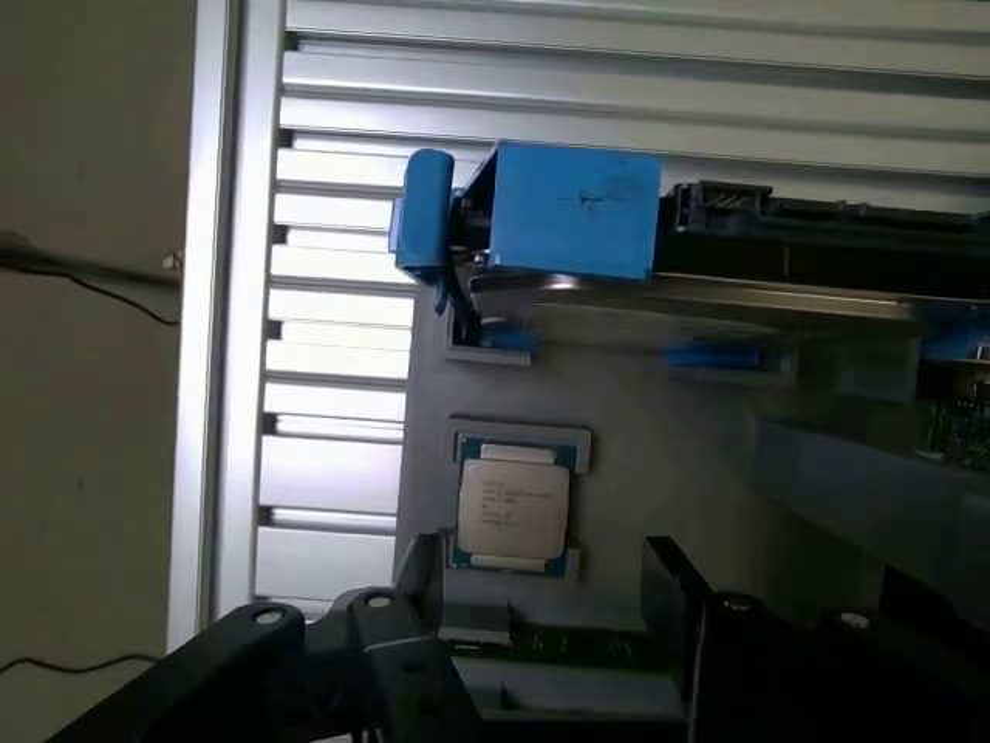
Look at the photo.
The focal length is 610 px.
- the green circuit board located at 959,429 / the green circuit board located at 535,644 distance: 17.4cm
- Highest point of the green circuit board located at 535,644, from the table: 2.4cm
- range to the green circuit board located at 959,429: 21.3cm
